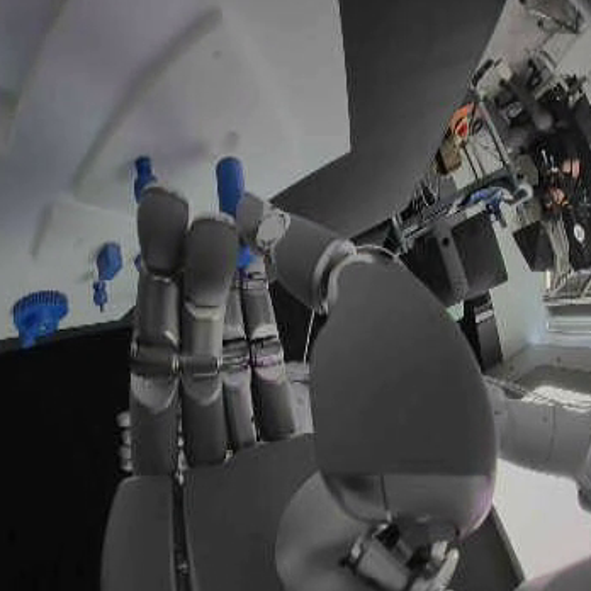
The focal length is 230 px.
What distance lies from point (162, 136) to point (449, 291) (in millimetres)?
1233

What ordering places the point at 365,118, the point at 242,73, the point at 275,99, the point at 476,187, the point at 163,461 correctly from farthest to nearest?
the point at 476,187 → the point at 365,118 → the point at 275,99 → the point at 242,73 → the point at 163,461

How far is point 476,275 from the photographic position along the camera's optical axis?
90.3 cm

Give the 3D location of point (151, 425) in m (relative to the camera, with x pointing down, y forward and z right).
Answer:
(0.037, 0.066, -0.051)

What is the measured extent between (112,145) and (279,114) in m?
0.100

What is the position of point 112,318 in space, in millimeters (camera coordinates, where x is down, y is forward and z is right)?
(26, 285, -282)

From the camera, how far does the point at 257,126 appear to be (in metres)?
0.131

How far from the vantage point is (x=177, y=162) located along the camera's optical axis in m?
0.121

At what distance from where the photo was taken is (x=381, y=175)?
11.78 inches

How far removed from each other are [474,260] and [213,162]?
1.199 m

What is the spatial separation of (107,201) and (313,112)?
0.146 m

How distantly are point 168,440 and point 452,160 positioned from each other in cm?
132.8

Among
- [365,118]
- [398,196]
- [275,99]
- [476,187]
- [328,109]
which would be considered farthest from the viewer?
[476,187]

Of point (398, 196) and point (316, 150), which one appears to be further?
point (398, 196)

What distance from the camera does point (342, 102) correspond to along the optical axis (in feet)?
0.468

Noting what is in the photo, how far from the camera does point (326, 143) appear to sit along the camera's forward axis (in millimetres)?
183

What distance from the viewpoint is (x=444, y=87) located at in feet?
0.502

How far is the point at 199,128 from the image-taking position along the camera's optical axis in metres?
0.109

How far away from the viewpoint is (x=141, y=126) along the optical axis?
0.086m

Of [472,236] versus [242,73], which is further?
[472,236]

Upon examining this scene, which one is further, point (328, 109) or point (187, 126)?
point (328, 109)

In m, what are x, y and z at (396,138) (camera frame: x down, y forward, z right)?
(-0.142, 0.219, 0.113)

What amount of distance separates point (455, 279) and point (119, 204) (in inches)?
48.73
